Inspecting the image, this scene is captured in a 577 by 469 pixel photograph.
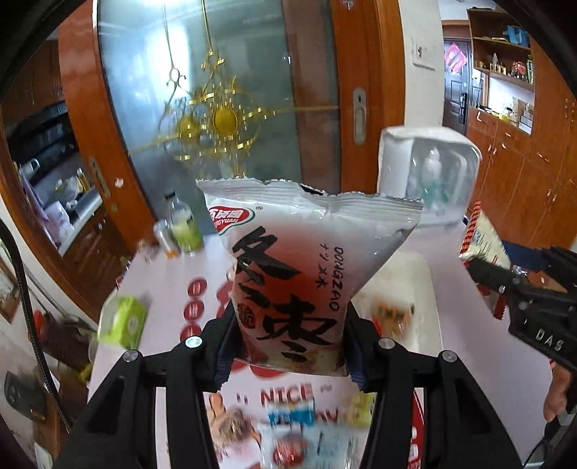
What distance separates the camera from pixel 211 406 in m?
0.31

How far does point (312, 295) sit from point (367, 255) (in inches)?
0.92

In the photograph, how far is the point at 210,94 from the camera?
428 mm

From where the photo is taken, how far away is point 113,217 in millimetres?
609

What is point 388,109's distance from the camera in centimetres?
46.2

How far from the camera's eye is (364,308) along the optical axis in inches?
15.22

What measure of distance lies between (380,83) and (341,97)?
11.7cm

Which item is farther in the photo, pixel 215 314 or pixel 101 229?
pixel 101 229

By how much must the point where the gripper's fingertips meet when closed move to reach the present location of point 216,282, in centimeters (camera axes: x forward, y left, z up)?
(39.6, 17.3, -5.9)

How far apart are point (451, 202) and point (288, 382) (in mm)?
569

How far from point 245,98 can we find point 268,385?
24.44 inches

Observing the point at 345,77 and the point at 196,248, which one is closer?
the point at 345,77

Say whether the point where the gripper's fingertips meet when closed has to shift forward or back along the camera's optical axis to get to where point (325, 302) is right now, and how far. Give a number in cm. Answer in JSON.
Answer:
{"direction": "back", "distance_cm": 5.6}

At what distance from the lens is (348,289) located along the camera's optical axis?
0.07 m

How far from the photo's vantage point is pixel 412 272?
0.43 meters

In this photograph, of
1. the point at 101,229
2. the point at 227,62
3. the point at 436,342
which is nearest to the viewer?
the point at 436,342

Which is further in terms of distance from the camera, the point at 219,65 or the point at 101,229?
the point at 101,229

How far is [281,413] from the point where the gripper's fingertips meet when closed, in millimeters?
271

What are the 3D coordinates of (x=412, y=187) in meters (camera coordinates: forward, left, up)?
(0.447, -0.294, 0.133)

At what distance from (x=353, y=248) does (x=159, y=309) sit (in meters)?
0.56

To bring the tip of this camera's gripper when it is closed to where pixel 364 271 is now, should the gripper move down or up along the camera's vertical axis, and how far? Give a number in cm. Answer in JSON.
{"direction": "up", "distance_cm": 2.5}

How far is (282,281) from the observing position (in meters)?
0.07

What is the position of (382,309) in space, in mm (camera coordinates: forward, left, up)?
(378, -179, -122)

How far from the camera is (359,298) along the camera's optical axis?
40.3 cm

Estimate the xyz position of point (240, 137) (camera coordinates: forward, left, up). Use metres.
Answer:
(0.514, 0.118, 0.274)

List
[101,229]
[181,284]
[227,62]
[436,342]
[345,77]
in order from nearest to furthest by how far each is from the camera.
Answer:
[436,342]
[227,62]
[345,77]
[181,284]
[101,229]

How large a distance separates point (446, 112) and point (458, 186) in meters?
2.71
